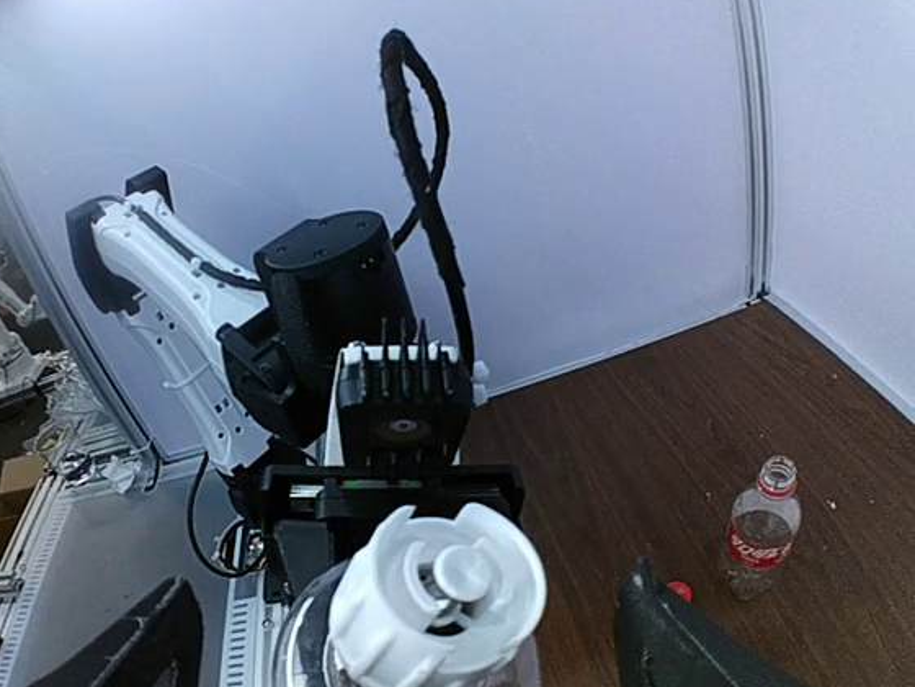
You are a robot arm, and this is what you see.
Prompt: If the small bottle seen at (768,516) were turned to face the white cap seen at (437,602), would it be facing to the right or left in the photo?
Response: left

Prompt: A hand sweeping in sideways from the left side of the frame would come level with which one first, the white cap seen at (437,602) or the small bottle seen at (768,516)?
Response: the white cap

